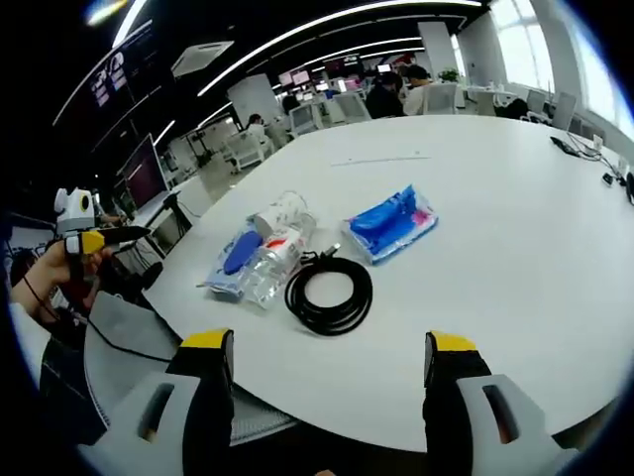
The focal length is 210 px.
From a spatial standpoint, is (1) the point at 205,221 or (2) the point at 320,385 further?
(1) the point at 205,221

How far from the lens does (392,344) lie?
0.189 metres

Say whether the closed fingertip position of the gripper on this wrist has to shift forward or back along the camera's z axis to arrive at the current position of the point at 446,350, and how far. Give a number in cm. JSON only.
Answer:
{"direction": "back", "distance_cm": 4.8}

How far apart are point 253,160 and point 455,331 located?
3.153 metres

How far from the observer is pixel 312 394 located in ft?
0.566

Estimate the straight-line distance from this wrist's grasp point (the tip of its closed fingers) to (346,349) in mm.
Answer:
96

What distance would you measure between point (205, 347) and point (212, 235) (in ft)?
1.688

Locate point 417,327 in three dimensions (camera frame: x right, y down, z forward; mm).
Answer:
(97, 91, 193)

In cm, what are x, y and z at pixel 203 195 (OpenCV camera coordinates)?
(-130.8, -49.0, 191.5)

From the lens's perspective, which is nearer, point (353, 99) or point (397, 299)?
point (397, 299)

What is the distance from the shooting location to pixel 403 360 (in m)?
0.173

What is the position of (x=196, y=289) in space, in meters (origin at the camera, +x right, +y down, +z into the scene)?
(-0.267, 0.097, 0.363)

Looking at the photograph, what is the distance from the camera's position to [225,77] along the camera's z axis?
369.2 centimetres

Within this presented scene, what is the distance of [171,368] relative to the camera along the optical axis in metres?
0.054

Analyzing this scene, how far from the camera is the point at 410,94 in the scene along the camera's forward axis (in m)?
1.511

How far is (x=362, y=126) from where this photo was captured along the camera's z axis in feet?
2.996

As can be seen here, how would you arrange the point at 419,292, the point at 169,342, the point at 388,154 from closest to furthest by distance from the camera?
the point at 419,292 → the point at 169,342 → the point at 388,154

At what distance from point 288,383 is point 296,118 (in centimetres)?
313.3

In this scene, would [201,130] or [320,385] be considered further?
[201,130]

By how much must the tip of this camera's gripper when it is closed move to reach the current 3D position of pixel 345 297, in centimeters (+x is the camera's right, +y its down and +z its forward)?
(1.2, 1.3, 12.5)

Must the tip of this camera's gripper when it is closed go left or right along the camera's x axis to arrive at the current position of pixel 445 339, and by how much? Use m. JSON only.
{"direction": "right", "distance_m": 0.052}

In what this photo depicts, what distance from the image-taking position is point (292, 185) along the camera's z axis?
569 millimetres

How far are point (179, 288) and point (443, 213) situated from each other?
55.9 centimetres

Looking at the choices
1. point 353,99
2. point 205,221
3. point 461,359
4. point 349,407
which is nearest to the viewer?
point 461,359

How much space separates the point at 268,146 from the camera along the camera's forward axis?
2.858m

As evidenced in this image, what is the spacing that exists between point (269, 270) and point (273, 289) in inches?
1.16

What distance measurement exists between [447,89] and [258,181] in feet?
6.560
